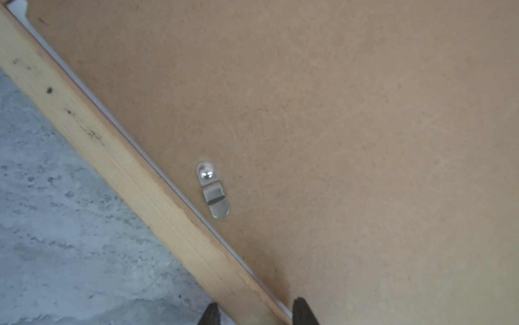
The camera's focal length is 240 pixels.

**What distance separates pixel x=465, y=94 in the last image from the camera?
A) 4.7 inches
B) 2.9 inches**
A) 4.7 inches

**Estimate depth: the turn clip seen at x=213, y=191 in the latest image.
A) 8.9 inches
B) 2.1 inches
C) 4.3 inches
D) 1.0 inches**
C) 4.3 inches

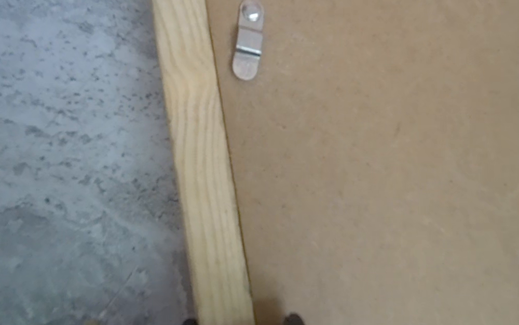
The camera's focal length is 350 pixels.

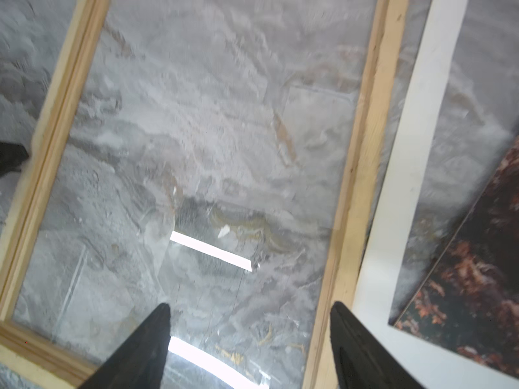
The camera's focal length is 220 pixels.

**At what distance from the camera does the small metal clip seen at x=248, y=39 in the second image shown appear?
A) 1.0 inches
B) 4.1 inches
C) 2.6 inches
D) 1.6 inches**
B) 4.1 inches

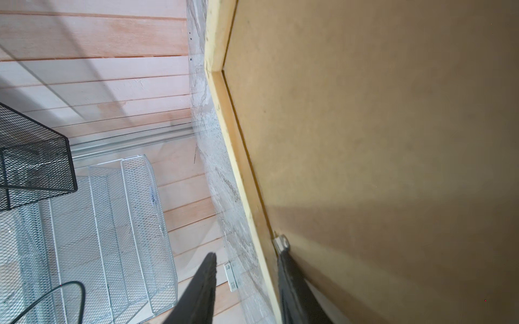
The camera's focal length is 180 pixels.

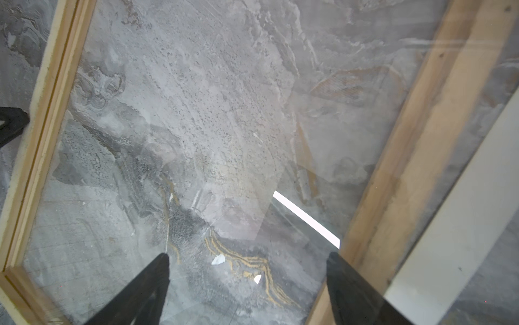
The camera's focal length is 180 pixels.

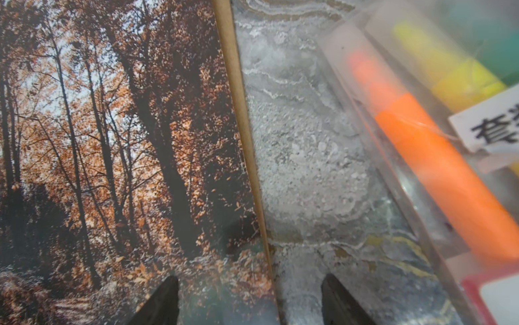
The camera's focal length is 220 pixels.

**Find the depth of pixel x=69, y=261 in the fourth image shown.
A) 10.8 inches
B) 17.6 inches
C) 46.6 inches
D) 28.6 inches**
B) 17.6 inches

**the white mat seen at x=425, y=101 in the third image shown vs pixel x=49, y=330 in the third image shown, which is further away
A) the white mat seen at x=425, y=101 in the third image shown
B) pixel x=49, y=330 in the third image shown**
B) pixel x=49, y=330 in the third image shown

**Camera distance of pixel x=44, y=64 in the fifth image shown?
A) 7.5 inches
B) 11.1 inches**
A) 7.5 inches

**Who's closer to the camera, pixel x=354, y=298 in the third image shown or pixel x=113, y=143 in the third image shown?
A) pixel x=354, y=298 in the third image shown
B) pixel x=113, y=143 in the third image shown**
A) pixel x=354, y=298 in the third image shown

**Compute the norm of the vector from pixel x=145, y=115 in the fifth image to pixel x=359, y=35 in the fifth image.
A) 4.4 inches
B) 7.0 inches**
B) 7.0 inches

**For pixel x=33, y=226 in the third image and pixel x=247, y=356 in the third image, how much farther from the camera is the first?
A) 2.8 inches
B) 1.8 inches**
B) 1.8 inches

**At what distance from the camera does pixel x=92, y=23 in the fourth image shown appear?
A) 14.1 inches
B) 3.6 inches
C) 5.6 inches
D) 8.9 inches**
D) 8.9 inches

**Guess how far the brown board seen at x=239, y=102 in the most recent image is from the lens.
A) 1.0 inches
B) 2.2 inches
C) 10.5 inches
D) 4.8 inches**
D) 4.8 inches

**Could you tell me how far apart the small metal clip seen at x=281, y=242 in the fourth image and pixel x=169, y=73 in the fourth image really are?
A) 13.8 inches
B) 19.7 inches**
A) 13.8 inches

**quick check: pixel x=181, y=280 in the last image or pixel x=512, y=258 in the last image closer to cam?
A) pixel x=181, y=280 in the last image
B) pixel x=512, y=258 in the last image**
B) pixel x=512, y=258 in the last image

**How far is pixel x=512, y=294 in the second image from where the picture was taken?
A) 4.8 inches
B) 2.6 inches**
A) 4.8 inches

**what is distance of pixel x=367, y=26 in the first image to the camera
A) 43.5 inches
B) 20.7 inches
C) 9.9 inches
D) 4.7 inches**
D) 4.7 inches

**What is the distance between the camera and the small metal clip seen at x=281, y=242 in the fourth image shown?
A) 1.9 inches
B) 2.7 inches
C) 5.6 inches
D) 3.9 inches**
D) 3.9 inches

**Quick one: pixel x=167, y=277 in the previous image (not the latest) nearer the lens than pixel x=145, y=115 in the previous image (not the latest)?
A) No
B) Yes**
B) Yes

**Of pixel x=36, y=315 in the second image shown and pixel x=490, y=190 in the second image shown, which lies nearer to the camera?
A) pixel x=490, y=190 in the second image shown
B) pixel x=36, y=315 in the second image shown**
B) pixel x=36, y=315 in the second image shown

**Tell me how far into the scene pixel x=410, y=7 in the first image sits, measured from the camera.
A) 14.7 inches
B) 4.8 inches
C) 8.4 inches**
B) 4.8 inches

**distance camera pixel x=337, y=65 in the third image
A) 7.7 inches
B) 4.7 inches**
A) 7.7 inches

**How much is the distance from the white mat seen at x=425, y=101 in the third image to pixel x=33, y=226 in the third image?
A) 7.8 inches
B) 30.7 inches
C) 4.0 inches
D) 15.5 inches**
D) 15.5 inches

